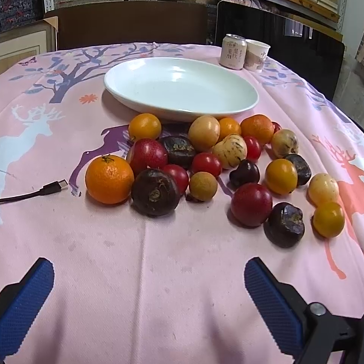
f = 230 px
<question>Guess how far the paper cup @ (256, 55) is from the lens. Reply in plain English.</question>
<answer>About 21.2 in from the camera.</answer>
<question>Guess how far the red plum @ (251, 199) is from the lens. Reply in plain English.</question>
<answer>About 7.7 in from the camera.</answer>
<question>Guess how far the dark brown fruit @ (155, 192) is from the lens. Reply in plain English.</question>
<answer>About 7.4 in from the camera.</answer>
<question>Guess how far the can @ (233, 51) is from the lens. Reply in plain English.</question>
<answer>About 20.6 in from the camera.</answer>
